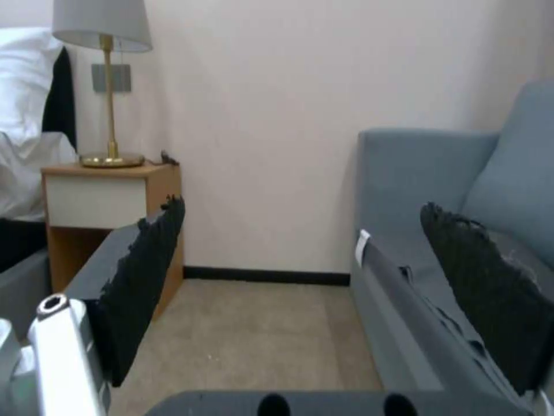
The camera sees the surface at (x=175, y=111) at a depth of 1.30 m.
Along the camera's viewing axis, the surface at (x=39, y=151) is 1.09 m out.
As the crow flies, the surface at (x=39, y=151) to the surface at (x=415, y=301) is 1.36 m.
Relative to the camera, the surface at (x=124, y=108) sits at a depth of 1.31 m.
